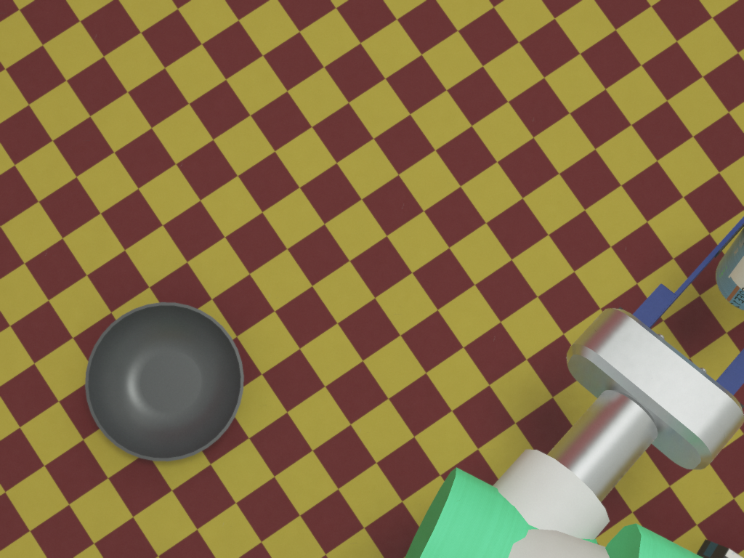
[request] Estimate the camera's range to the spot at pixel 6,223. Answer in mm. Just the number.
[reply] 1136
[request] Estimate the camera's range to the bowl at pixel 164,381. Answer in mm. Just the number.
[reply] 1114
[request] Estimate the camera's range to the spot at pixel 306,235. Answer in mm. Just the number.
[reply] 1137
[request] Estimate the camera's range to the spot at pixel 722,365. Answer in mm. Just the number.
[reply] 1124
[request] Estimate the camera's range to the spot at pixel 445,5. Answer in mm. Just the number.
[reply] 1166
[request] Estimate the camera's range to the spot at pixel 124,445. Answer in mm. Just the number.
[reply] 1076
